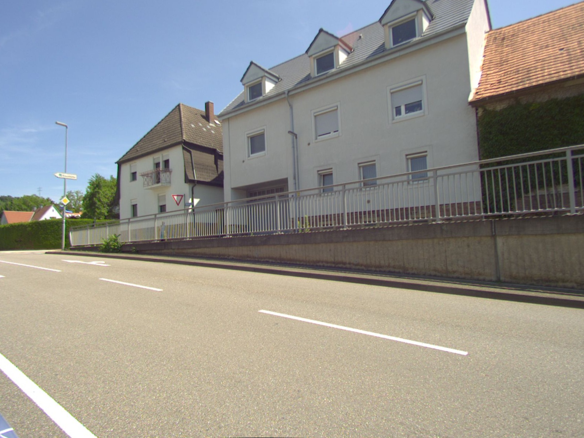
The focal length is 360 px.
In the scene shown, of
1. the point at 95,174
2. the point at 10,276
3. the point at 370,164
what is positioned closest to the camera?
the point at 10,276

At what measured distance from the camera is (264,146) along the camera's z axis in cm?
2034

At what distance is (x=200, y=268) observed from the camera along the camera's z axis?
11.9 metres

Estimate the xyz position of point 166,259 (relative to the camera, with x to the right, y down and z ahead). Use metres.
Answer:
(-4.99, 1.57, 14.14)

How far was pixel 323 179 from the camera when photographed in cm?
1853

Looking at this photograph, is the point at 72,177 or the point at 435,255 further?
the point at 72,177

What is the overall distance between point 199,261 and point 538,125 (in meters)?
12.5

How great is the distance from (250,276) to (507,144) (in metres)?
10.3

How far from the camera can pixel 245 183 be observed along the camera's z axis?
2114 cm

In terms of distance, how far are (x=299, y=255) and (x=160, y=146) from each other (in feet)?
60.9

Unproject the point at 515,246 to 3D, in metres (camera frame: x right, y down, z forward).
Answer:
(4.61, 0.56, 7.92)

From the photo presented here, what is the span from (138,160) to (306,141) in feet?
51.2

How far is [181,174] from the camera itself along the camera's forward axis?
2445 centimetres

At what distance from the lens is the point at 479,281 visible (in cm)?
818

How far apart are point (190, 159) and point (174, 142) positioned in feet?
5.81

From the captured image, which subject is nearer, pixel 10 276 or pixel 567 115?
pixel 10 276

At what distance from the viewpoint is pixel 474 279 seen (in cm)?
832

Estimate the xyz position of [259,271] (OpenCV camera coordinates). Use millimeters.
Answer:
(-980, 1524, 10800)

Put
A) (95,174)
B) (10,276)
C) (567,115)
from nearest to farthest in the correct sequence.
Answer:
(10,276)
(567,115)
(95,174)

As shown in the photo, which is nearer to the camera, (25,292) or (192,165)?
(25,292)

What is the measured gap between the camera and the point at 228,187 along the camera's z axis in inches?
861

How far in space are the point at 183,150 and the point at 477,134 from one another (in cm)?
1739

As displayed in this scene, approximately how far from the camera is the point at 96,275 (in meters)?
10.3
